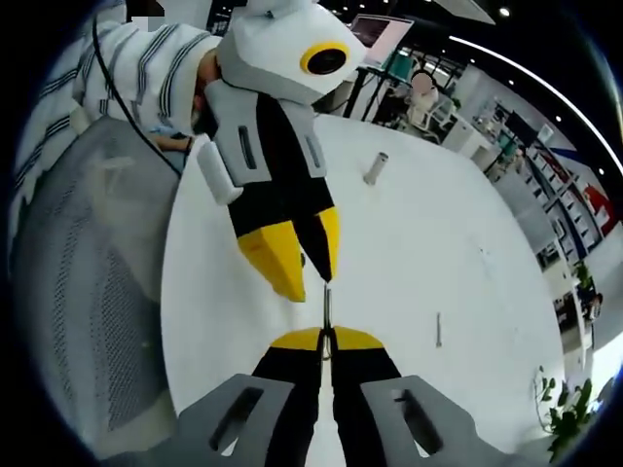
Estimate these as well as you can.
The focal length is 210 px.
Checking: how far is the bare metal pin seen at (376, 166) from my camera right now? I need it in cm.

33.7cm, roughly.

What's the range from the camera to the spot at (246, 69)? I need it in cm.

Depth: 7.2cm.

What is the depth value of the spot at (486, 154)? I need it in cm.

The spot at (486, 154) sits about 250.4cm away.

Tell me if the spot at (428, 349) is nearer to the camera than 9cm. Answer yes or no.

No.

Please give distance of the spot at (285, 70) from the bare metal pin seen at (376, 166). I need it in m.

It comes to 0.282m.

